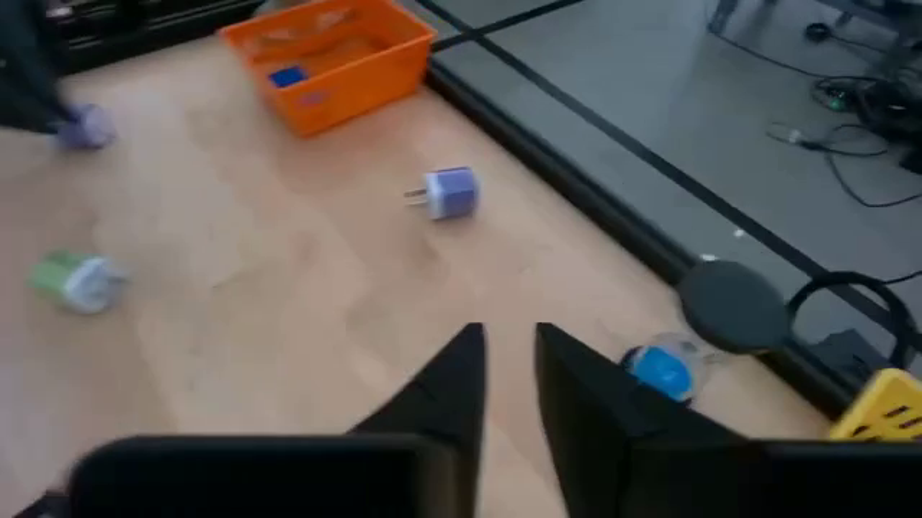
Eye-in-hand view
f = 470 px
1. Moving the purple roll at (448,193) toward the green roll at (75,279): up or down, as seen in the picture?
down
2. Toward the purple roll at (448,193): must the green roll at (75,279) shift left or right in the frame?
right
